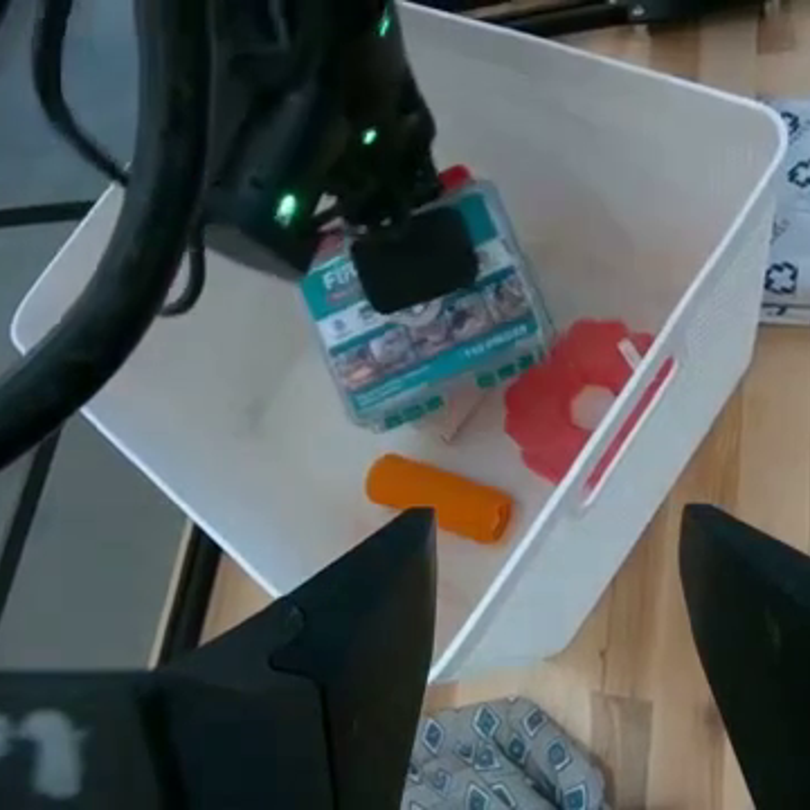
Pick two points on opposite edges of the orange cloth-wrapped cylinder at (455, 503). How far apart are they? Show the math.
Actual span: about 11.1 cm
Edge pixels: (369, 471), (508, 523)
Span in the image = sqrt((508 - 369)^2 + (523 - 471)^2) = 148 px
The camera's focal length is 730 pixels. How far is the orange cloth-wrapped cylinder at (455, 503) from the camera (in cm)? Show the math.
Distance = focal length * actual span / span in the image = 730 * 11.1 / 148 = 54.8 cm
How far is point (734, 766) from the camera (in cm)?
42.4
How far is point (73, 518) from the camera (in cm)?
183.3
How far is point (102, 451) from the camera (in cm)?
188.0
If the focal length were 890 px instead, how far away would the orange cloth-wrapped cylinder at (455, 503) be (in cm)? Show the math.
Distance = focal length * actual span / span in the image = 890 * 11.1 / 148 = 66.8 cm
